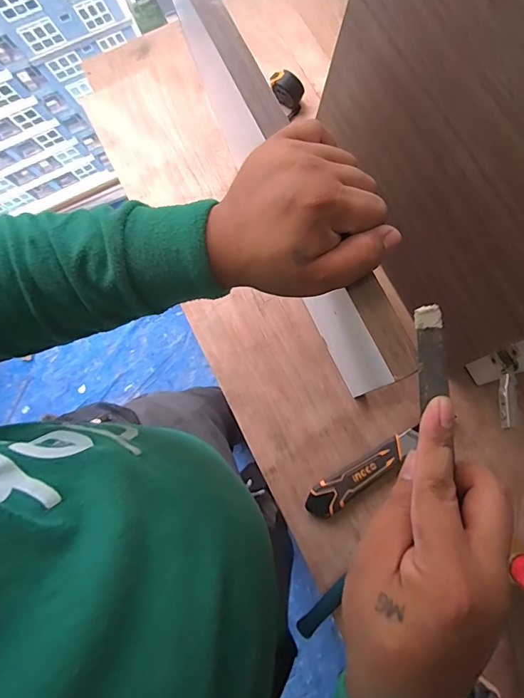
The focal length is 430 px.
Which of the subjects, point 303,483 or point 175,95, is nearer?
point 303,483

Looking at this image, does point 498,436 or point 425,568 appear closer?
point 425,568

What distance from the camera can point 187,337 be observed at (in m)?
1.38

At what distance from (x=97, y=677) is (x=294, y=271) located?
0.654ft

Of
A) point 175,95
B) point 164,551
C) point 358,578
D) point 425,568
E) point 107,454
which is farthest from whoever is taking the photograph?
point 175,95

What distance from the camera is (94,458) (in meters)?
0.30

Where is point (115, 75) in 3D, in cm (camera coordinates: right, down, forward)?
(-27.6, -55.1, 83.7)

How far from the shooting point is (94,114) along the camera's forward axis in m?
0.79

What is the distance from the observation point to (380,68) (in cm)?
47.6

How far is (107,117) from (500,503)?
87.0 centimetres

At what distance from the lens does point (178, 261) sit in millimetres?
266

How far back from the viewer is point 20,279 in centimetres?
28.4

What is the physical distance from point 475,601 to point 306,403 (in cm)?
47.7

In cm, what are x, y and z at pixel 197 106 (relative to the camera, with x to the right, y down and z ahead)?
(-11.4, -47.6, 79.4)

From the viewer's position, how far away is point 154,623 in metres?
0.24

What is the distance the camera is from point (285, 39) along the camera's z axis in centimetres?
77.0

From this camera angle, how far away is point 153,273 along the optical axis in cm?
27.2

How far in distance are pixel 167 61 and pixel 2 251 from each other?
70.9cm

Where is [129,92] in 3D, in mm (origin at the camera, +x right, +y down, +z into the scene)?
(-236, -491, 791)

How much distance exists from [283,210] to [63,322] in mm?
165

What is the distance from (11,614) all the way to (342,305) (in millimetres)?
550

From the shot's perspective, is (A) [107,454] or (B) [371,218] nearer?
(B) [371,218]

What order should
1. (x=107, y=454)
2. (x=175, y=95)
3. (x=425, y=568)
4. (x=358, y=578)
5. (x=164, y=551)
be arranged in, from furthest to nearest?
(x=175, y=95) > (x=107, y=454) > (x=164, y=551) > (x=358, y=578) > (x=425, y=568)
